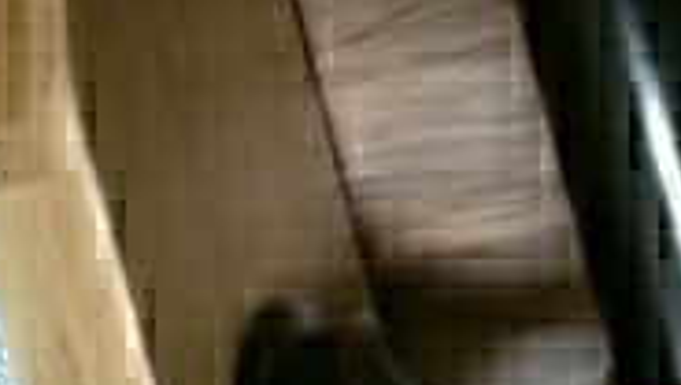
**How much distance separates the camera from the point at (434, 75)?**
192 millimeters

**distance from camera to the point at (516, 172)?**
192 millimeters

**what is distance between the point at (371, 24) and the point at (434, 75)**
14 millimeters

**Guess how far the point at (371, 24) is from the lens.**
193 millimeters

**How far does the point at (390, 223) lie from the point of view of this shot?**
197 millimeters

